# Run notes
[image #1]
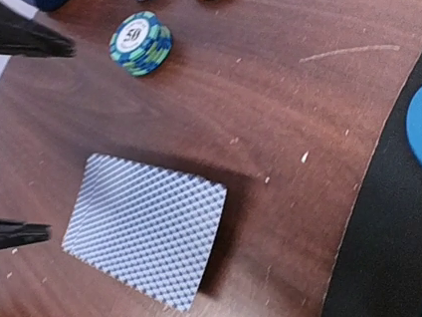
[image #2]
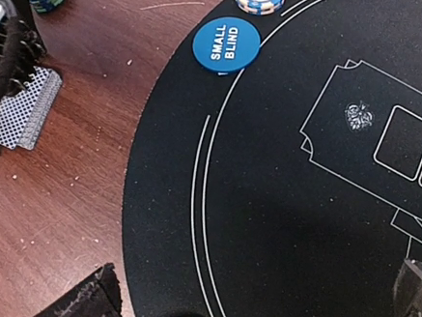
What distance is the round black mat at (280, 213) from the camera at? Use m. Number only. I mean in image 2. 0.187
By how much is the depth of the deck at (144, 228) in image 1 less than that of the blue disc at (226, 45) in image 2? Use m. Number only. 0.058
